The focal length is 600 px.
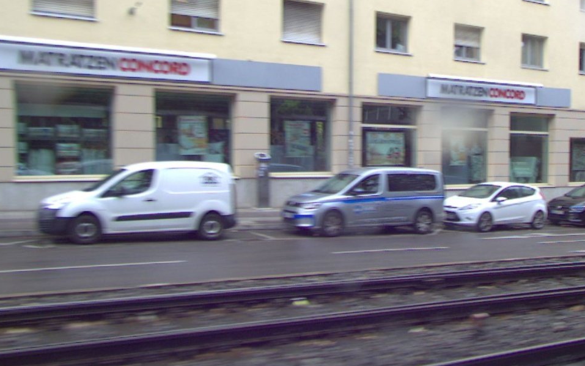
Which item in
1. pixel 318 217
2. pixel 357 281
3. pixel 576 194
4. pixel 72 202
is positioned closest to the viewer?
pixel 357 281

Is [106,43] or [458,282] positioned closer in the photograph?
[458,282]

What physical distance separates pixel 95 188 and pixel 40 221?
1.26 metres

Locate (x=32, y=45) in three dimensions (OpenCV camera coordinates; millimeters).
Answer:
(-7047, -3604, 17030)

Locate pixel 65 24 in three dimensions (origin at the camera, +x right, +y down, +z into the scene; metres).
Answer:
(-6.31, -4.28, 17.44)

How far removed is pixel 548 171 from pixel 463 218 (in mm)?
10672

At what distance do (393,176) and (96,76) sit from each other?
8942 mm

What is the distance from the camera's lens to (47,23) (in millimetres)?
17233

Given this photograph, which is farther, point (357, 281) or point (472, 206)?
point (472, 206)

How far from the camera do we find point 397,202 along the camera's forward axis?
54.3 ft

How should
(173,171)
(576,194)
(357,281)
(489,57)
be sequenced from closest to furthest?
(357,281)
(173,171)
(576,194)
(489,57)

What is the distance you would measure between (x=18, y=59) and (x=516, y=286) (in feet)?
48.4

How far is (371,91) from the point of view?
2192 cm

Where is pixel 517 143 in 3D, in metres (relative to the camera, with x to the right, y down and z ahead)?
(24.50, -4.14, 63.71)

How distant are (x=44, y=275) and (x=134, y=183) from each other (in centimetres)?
572

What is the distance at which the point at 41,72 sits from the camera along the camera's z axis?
1716 centimetres

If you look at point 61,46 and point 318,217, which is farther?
point 61,46

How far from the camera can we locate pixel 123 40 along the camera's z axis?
1776 centimetres

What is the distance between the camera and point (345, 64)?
845 inches

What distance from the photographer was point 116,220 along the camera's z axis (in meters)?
13.4

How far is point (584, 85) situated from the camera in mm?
27162

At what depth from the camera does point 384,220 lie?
637 inches

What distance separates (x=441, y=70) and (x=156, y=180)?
44.3 ft
